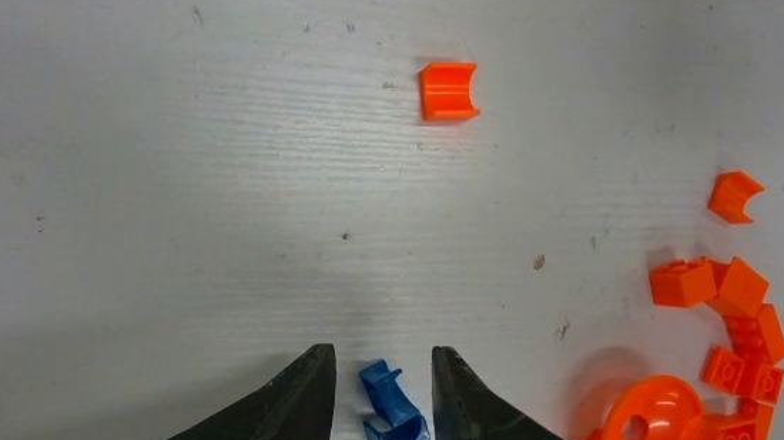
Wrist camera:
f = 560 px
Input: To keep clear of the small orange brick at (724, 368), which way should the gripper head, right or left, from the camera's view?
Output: Left
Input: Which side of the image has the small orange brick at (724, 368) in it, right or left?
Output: Right
